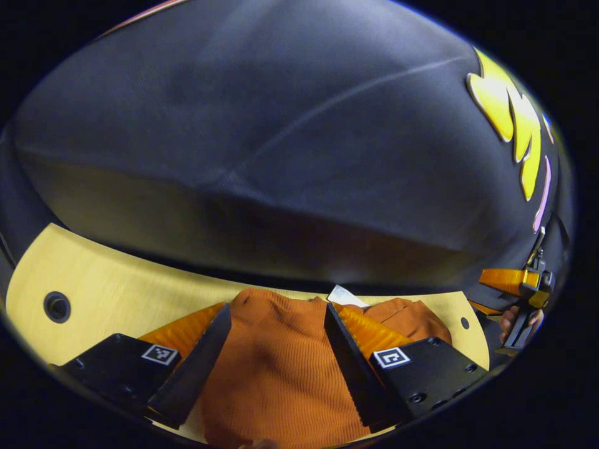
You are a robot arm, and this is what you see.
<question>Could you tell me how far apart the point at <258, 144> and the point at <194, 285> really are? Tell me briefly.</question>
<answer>The point at <194, 285> lies at a distance from the point at <258, 144> of about 22.7 cm.</answer>
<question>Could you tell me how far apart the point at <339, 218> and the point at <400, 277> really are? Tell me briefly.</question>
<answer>The point at <400, 277> lies at a distance from the point at <339, 218> of about 20.8 cm.</answer>
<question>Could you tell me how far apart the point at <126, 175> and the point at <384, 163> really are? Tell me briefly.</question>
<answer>The point at <384, 163> lies at a distance from the point at <126, 175> of about 20.0 cm.</answer>
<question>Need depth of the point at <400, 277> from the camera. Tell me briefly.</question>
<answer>Relative to the camera, the point at <400, 277> sits at a depth of 29.3 cm.</answer>
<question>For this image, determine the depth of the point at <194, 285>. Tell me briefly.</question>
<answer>From the lens, the point at <194, 285> is about 23.6 cm away.</answer>
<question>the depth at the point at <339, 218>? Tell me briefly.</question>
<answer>Seen from the camera, the point at <339, 218> lies at a depth of 17.3 cm.</answer>
